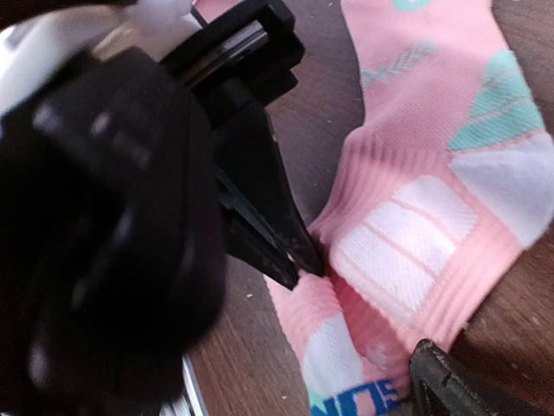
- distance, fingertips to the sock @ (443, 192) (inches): 3
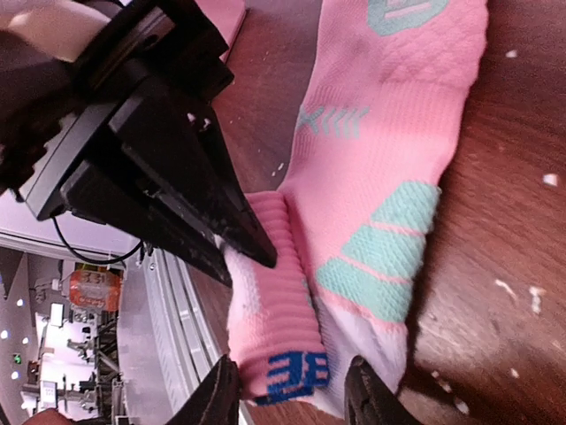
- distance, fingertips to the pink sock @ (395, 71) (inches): 4
